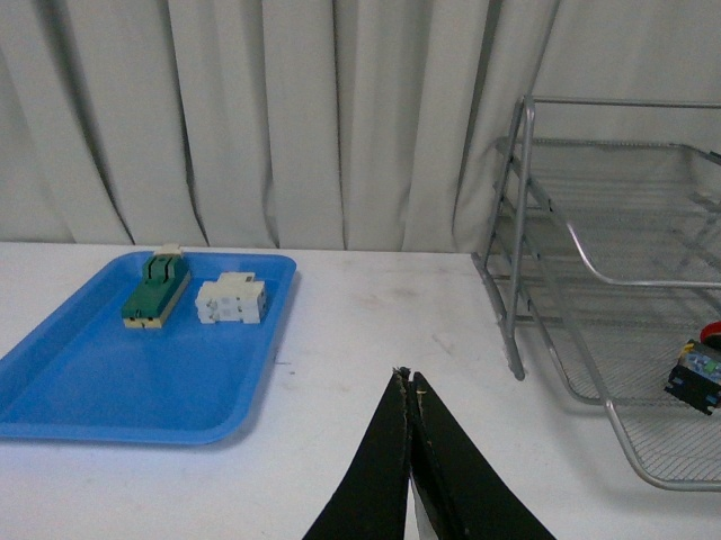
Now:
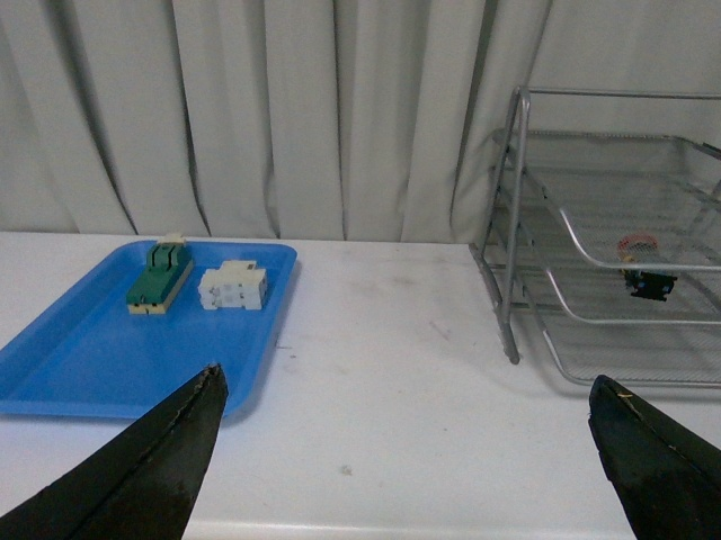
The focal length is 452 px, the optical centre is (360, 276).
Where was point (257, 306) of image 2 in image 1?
[255, 320]
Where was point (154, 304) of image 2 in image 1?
[150, 318]
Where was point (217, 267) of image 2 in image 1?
[215, 279]
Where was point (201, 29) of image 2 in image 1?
[198, 37]
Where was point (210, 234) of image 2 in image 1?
[208, 244]
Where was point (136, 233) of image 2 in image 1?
[133, 243]
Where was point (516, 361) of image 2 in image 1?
[521, 377]
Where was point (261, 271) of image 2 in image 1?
[260, 284]
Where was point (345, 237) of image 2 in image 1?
[345, 247]
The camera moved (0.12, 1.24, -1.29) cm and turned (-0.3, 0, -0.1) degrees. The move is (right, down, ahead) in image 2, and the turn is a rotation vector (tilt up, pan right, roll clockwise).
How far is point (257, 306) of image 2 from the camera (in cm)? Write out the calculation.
Match in image 1: (255, 320)
Lens distortion: small
Without the rotation = (255, 320) rotated by (0.3, 0, 0.1) degrees = (255, 317)
Parallax in y = 317 - 306 = 11 px
Pixels from centre = 317 - 276 = 41 px
Depth = (focal length × move down - pixels from centre × move ahead) / parallax = (452 × 1.24 - 41 × (-1.29)) / 11 = (560.48 - (-52.89)) / 11 = 613.37 / 11 = 55.8 cm
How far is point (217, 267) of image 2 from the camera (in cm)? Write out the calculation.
Match in image 1: (215, 279)
Lens distortion: small
Without the rotation = (215, 279) rotated by (0.3, 0, 0.1) degrees = (215, 276)
Parallax in y = 276 - 267 = 9 px, too small to triangulate
Estimated depth ≈ 65.9 cm
